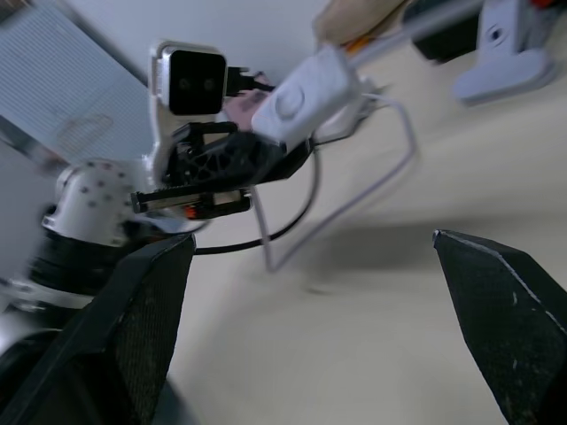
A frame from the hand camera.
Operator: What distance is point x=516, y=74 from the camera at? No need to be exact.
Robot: ~11in
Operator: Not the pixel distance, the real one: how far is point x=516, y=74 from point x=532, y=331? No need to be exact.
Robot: ~11in
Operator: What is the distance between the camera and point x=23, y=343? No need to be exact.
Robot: ~9in
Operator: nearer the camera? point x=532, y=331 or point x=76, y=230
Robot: Point x=532, y=331
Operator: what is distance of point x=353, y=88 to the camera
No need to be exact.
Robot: ~6in
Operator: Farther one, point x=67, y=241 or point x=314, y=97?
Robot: Point x=67, y=241
